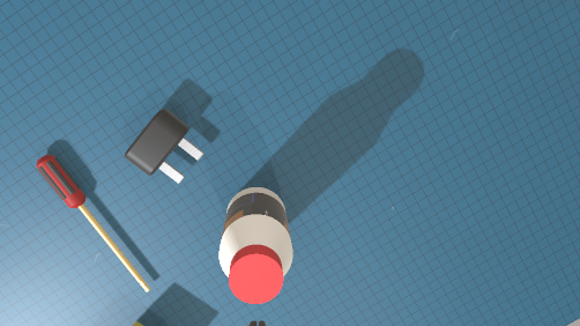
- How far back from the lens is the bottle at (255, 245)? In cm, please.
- 25.9 cm
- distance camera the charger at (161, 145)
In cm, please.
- 31.1 cm
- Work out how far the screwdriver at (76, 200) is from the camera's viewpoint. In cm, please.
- 32.7 cm
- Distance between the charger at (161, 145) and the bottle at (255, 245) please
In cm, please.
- 10.4 cm
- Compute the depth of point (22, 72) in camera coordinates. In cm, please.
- 31.7 cm
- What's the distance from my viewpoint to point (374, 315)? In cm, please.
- 37.9 cm
